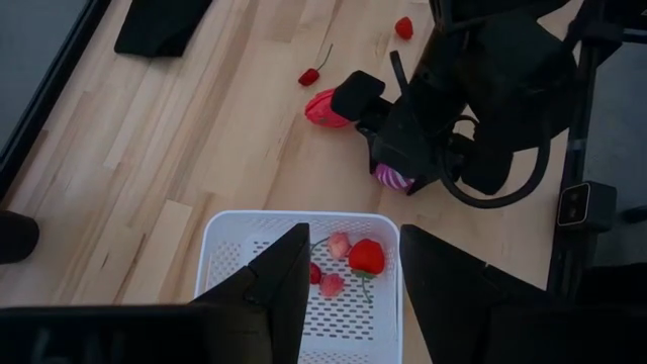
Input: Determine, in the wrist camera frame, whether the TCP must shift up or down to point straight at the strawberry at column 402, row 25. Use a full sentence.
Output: In this camera frame, the fingers aim at the strawberry at column 402, row 25 once they move up.
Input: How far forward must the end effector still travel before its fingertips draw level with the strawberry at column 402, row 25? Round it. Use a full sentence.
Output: Along the gripper's pointing direction, the strawberry at column 402, row 25 lies ahead of the fingertips by 16in.
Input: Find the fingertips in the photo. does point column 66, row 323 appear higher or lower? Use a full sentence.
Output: In the photo, point column 66, row 323 appears lower than the fingertips.
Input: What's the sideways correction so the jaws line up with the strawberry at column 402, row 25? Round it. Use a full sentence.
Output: The left/right gap between the gripper fingers and the strawberry at column 402, row 25 measures 4in to the right.
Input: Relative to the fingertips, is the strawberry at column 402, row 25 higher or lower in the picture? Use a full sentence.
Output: The strawberry at column 402, row 25 is higher in the picture.
